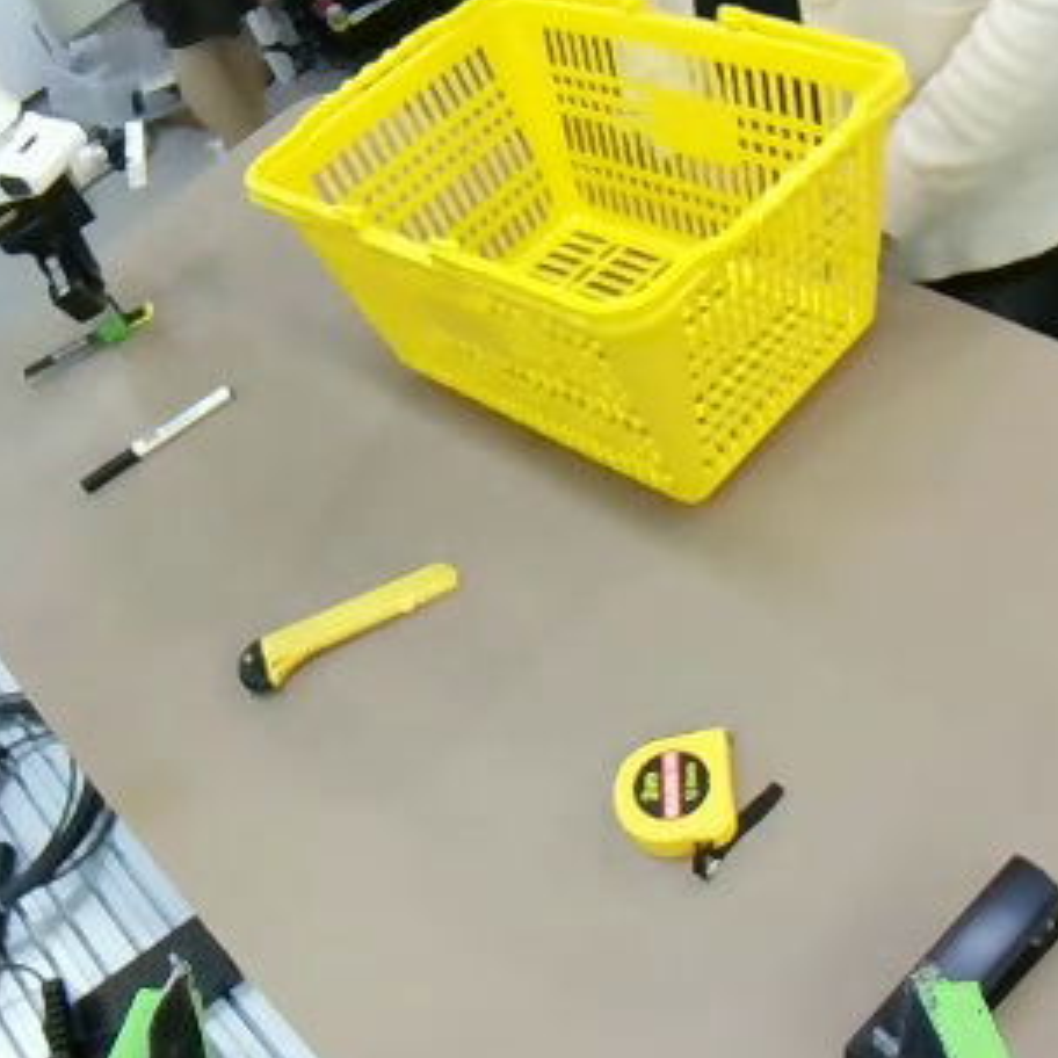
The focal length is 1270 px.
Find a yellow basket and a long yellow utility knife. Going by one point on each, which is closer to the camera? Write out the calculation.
Yellow basket: pixel (600, 210), depth ≈ 91.0 cm
Long yellow utility knife: pixel (269, 662), depth ≈ 74.5 cm
Comparison: 74.5 < 91.0
Answer: long yellow utility knife
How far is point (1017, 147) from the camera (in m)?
0.72
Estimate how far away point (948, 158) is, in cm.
72.9
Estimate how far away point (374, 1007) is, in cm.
61.0
